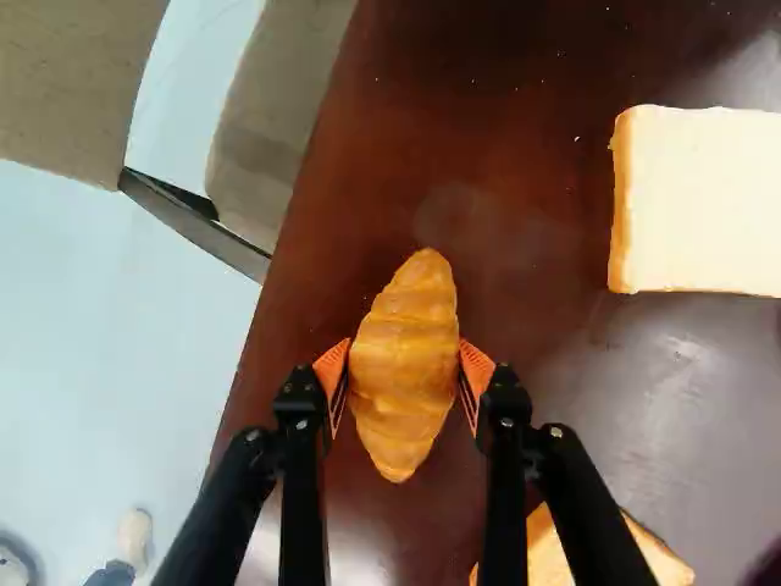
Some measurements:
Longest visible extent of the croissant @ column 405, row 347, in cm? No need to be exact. Roughly 13 cm
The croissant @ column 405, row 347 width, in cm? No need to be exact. Roughly 6 cm
